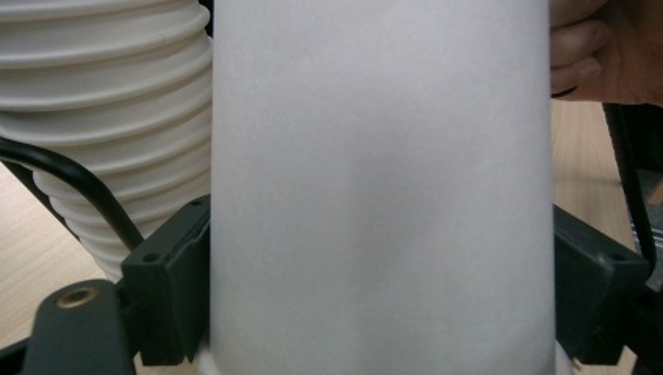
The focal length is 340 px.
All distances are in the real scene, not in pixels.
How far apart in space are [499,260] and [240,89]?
0.054 meters

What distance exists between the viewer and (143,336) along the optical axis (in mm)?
67

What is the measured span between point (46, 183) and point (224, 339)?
11.1cm

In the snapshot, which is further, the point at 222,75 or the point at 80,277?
the point at 80,277

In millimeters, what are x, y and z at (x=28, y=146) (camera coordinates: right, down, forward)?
(-92, -13, 102)

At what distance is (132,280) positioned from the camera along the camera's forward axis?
63mm

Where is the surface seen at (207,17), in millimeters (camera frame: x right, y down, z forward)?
(-49, -67, 134)

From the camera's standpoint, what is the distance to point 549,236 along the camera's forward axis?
6.5 centimetres

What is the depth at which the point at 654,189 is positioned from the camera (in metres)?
1.266

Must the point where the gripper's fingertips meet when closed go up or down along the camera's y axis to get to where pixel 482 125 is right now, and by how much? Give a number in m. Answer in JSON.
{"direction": "up", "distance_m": 0.018}

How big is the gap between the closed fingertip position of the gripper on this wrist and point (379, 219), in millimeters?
59

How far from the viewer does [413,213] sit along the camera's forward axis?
54 millimetres

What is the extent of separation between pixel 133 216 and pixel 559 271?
0.463ft

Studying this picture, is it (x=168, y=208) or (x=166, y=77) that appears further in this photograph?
(x=168, y=208)

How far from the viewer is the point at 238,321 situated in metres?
0.065

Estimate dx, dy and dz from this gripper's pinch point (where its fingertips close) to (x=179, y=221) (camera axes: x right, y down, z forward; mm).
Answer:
(-45, 0, -35)

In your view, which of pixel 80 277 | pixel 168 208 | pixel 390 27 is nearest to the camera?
pixel 390 27

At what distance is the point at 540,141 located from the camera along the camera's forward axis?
0.202 feet

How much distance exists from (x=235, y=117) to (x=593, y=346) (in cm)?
8.0

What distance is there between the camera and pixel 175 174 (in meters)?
0.134

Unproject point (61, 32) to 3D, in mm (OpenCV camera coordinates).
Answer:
(-76, -44, 95)

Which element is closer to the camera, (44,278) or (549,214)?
(549,214)

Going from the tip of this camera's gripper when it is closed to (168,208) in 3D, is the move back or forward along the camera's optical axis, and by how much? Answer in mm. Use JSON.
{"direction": "forward", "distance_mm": 24}

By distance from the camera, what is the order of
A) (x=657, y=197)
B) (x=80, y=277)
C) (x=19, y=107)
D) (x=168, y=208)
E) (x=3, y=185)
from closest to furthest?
(x=19, y=107)
(x=168, y=208)
(x=80, y=277)
(x=3, y=185)
(x=657, y=197)

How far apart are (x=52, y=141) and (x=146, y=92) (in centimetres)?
3.3

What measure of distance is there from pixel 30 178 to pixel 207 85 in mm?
90

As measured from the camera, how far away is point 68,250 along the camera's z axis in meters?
0.244
